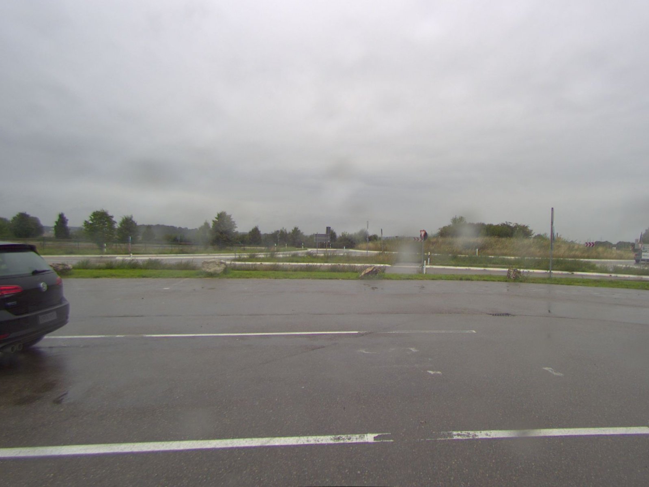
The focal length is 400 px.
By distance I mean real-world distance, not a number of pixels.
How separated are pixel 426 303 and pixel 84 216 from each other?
4762 cm

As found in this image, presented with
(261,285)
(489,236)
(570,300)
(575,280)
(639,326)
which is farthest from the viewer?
(489,236)

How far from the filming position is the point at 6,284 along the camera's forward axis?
14.6ft

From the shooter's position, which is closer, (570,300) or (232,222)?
(570,300)

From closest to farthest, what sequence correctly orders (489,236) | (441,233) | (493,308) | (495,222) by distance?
(493,308) < (489,236) < (495,222) < (441,233)

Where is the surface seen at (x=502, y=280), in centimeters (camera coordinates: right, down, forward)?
(655, 131, 1427)

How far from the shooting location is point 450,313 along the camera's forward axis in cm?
827

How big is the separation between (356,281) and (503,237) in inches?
1971

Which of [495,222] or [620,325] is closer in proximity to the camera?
[620,325]

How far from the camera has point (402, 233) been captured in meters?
65.8

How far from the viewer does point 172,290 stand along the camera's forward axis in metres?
10.8

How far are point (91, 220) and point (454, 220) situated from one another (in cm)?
5528

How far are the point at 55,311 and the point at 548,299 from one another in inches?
416

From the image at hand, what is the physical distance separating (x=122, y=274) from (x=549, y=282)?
609 inches

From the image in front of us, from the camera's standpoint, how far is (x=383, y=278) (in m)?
15.0

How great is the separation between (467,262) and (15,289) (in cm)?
3304

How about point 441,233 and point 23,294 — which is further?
point 441,233

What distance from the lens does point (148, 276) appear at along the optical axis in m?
13.9

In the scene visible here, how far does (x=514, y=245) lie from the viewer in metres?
49.1

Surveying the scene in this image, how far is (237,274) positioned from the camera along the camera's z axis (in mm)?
14991

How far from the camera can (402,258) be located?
38738mm

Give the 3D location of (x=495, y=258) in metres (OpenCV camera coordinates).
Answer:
(15.93, 1.37, 36.34)

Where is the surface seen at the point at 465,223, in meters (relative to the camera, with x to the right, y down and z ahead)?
(23.53, -3.29, 65.51)
